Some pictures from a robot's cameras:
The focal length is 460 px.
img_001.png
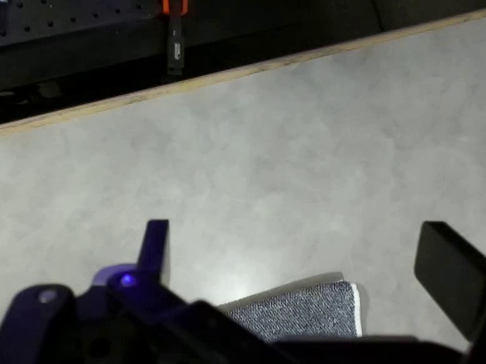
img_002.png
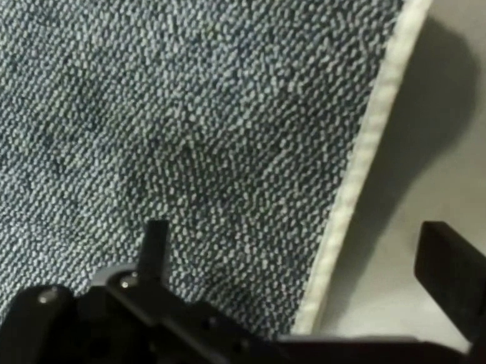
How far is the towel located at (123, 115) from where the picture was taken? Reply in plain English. The towel located at (123, 115) appears at a camera distance of 18.1 cm.
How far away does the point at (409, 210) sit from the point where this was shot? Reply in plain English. The range from the camera to the point at (409, 210) is 18.8 cm.
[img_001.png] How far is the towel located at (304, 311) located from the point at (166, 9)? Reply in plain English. The distance separating the towel located at (304, 311) and the point at (166, 9) is roughly 40.0 cm.
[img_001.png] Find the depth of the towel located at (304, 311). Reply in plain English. Along the camera's viewing axis, the towel located at (304, 311) is 58.2 cm out.
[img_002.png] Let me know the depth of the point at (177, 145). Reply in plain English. The point at (177, 145) is at a depth of 17.8 cm.
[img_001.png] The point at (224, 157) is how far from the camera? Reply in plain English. Measured from the camera, the point at (224, 157) is 55.6 cm away.
